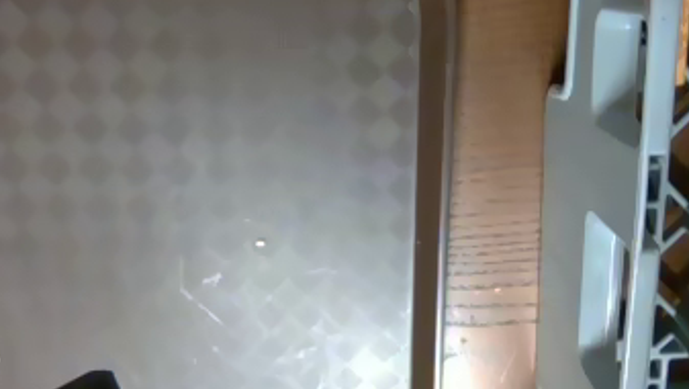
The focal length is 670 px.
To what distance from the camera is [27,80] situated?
0.962 ft

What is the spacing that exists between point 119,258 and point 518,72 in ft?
0.65

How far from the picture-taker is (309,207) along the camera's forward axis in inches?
11.93

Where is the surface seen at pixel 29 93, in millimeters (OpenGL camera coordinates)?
(-130, 43, -295)

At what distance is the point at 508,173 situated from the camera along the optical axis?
0.964 feet

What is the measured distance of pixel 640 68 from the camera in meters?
0.19

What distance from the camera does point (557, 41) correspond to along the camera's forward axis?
27.4 centimetres

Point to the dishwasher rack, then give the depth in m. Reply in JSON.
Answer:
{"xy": [622, 125], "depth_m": 0.199}

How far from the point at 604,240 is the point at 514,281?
0.09m

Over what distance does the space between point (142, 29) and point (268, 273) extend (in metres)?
0.12

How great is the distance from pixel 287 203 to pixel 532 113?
0.12m

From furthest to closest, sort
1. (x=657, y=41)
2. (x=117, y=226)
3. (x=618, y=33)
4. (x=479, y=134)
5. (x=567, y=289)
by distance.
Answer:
1. (x=117, y=226)
2. (x=479, y=134)
3. (x=567, y=289)
4. (x=618, y=33)
5. (x=657, y=41)

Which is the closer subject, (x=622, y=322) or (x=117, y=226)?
(x=622, y=322)

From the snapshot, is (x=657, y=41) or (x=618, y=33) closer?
(x=657, y=41)

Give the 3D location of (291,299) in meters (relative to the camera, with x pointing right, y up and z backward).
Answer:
(-0.023, -0.049, -0.318)

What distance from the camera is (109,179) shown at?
0.30m

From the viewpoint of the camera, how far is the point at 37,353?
336mm

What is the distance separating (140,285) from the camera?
321 mm
